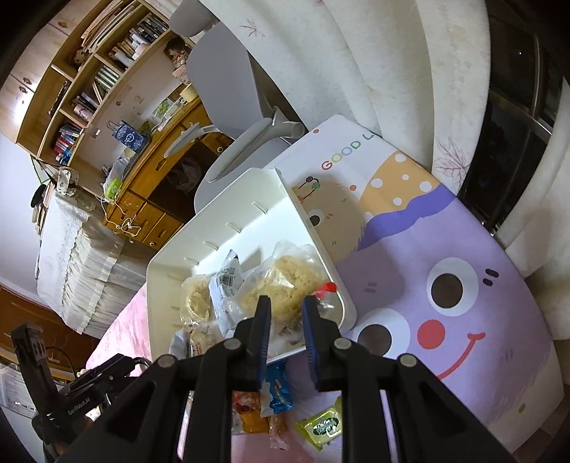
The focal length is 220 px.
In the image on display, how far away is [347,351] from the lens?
0.07m

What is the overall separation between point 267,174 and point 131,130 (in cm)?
137.4

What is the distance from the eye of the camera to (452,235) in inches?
8.06

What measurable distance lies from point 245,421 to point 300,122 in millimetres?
725

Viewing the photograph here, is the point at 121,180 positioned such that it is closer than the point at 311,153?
No

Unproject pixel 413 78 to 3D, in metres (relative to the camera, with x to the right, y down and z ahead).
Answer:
(0.135, -0.177, 0.150)

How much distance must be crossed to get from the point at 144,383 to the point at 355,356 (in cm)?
7.4

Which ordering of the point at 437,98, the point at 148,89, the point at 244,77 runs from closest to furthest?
the point at 437,98
the point at 244,77
the point at 148,89

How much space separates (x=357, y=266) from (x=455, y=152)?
0.18m

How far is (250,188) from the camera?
321 mm

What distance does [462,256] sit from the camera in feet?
0.63

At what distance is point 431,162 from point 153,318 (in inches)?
19.87

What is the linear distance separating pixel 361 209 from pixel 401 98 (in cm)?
16.0

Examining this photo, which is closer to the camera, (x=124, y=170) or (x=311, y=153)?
(x=311, y=153)

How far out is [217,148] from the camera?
1075 mm

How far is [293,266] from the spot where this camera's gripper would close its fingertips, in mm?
94

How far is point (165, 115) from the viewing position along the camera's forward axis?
1.08m

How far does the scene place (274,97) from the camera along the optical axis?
558 millimetres

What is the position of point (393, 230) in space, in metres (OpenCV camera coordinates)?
(0.133, -0.018, 0.248)

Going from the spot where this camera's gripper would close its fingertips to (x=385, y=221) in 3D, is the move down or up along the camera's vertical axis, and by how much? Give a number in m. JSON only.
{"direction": "up", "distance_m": 0.067}

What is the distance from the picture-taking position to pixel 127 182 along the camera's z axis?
37.96 inches

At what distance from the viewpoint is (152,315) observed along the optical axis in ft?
1.04

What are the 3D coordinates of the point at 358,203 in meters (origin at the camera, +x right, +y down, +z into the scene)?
(0.100, -0.057, 0.287)

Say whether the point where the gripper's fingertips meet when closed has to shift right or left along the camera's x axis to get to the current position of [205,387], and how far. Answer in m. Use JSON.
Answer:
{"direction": "left", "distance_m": 0.026}

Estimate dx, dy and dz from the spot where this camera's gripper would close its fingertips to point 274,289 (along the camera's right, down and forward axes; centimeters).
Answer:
(-1.3, 0.8, 9.1)

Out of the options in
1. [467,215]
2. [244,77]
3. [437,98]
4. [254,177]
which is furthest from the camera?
[244,77]

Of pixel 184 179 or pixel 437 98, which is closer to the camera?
pixel 437 98
